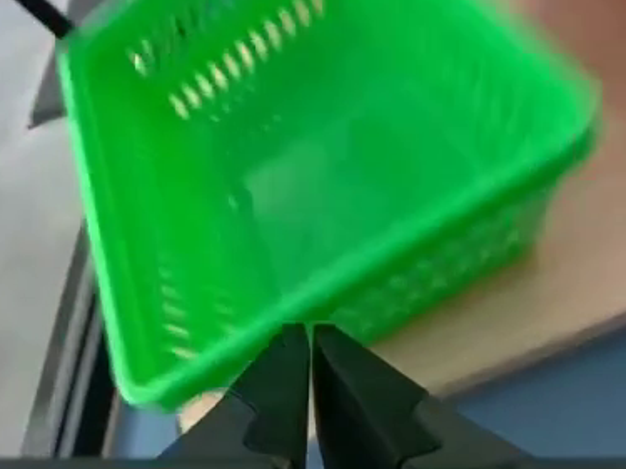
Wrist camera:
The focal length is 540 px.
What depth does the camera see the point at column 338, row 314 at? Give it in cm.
15.9cm

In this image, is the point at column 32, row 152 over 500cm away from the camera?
No

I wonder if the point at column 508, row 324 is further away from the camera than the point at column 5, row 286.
No

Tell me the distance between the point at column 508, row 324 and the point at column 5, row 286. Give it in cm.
183.9cm

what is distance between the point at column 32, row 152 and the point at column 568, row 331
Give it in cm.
210.2cm

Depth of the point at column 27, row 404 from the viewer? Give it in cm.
140.9cm

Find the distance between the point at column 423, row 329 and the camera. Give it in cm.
19.5cm

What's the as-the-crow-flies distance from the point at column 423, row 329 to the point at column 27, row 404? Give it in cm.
153.5cm

